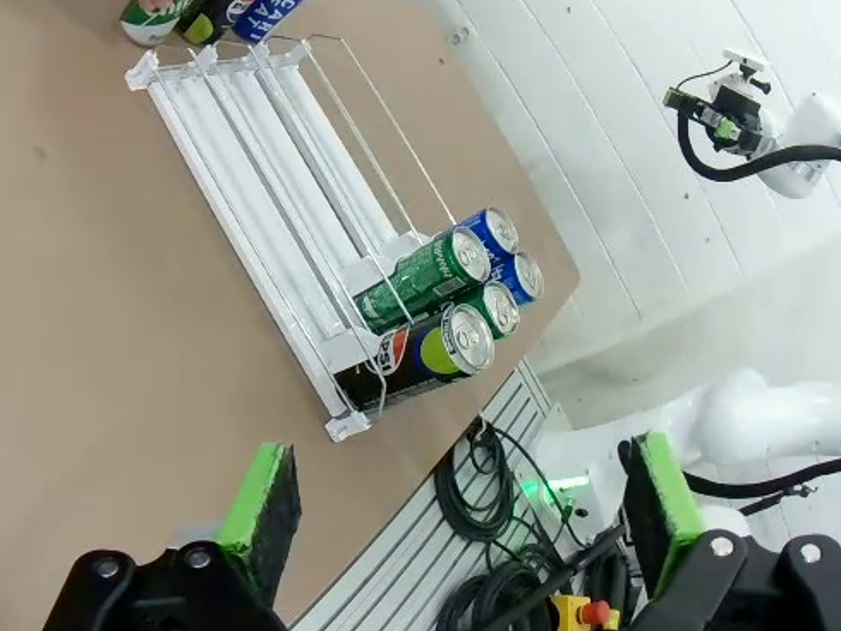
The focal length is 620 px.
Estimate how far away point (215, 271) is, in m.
0.504
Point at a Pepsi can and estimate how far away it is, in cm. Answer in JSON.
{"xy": [520, 275], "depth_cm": 57.8}
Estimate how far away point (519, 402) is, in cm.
101.4
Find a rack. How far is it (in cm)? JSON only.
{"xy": [308, 227], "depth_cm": 59.4}
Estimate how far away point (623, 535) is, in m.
1.009
